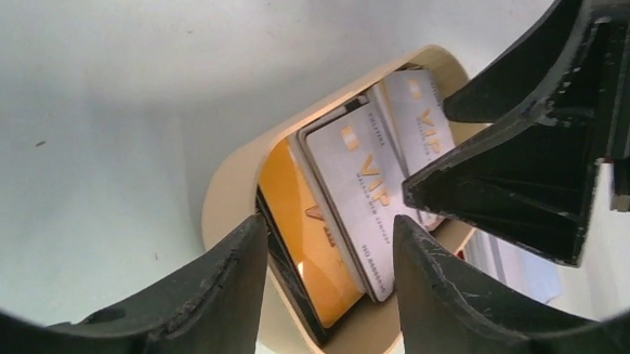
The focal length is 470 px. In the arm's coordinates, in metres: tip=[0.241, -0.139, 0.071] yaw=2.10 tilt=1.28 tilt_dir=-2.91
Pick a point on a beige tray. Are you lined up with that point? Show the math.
Beige tray: pixel (367, 335)
Going straight down, the gripper lands at: (220, 244)
Offset right in the image ≈ 0.053 m
Offset up in the image ≈ -0.037 m
Image right, in the arm's axes = (cos(yaw), sin(yaw)) = (cos(2.10), sin(2.10)) = (-0.505, 0.863)
Image up, in the arm's axes = (-sin(yaw), cos(yaw)) = (-0.863, -0.505)
Move = offset right × image right + offset up × image up = 0.053 × (-0.505, 0.863) + (-0.037) × (-0.863, -0.505) = (0.005, 0.064) m
Goal = tip + move = (0.241, -0.139) + (0.005, 0.064) = (0.246, -0.075) m
Distance to move = √(0.005² + 0.064²) = 0.064 m
Lined up (within 0.02 m)? 0.064 ≥ 0.02, so no
